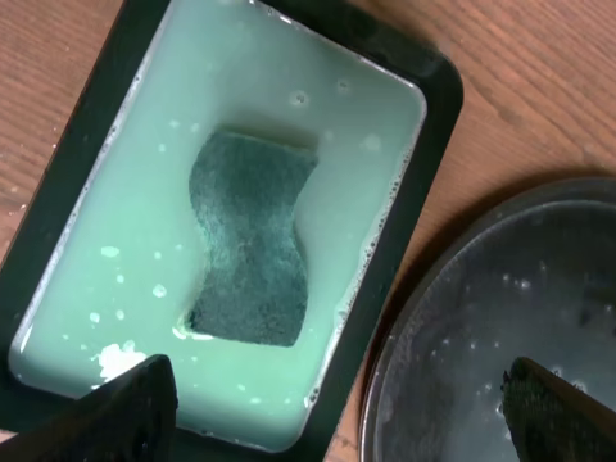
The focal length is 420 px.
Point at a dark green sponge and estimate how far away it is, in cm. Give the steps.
Pixel: (250, 172)
Endpoints: (241, 340), (255, 138)
Apparent size = √((255 − 241)² + (340 − 138)²) = 202 px
Physical size ≈ 11.2 cm
Depth = focal length × physical size ÷ apparent size = 420 × 11.2 ÷ 202 = 23.3 cm
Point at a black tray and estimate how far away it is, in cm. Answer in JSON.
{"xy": [5, 404], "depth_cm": 21.0}
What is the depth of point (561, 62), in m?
0.315
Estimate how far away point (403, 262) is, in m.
0.286
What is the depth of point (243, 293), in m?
0.230
